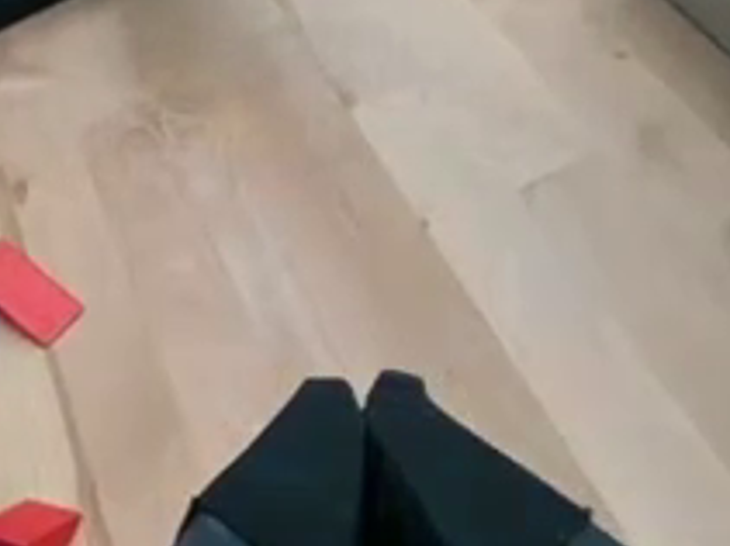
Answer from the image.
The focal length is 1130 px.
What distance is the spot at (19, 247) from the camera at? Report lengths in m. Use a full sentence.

The z-distance from the camera to the spot at (19, 247) is 0.58 m.

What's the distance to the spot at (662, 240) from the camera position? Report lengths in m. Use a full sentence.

The depth of the spot at (662, 240) is 0.51 m.

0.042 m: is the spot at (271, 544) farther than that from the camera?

yep

